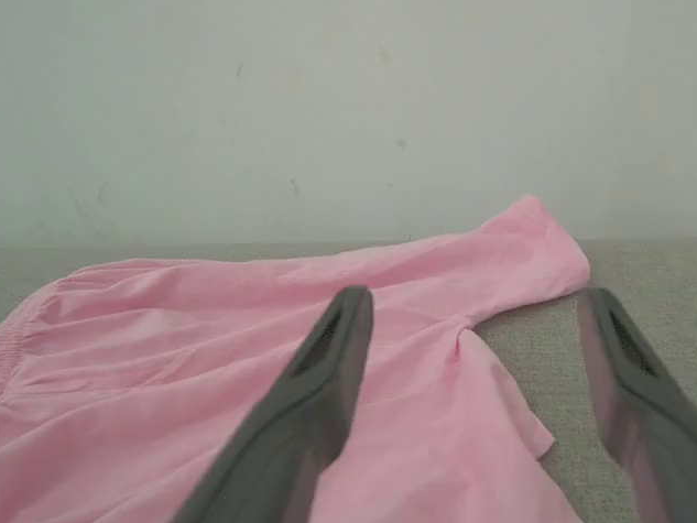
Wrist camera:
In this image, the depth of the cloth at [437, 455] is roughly 24.8 centimeters.
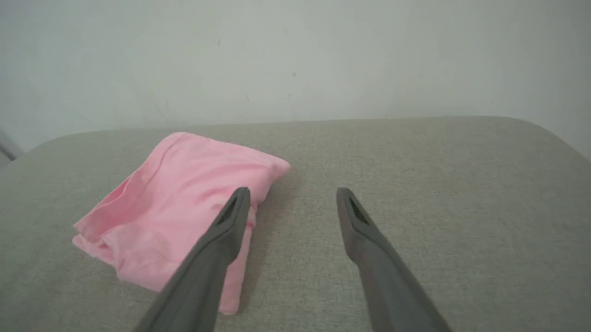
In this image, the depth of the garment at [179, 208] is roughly 24.0 centimeters.
